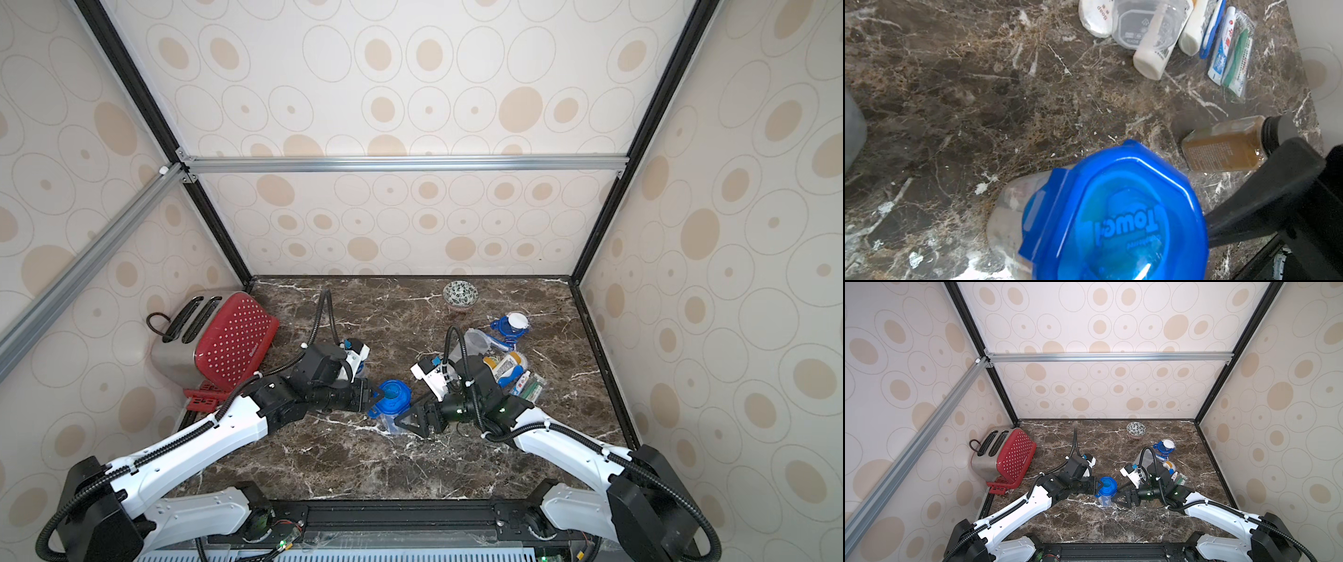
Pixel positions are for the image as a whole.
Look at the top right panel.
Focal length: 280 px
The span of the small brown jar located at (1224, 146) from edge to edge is 51 millimetres.
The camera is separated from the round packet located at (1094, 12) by 289 millimetres.
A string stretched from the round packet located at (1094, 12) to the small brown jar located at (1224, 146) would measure 187 millimetres.
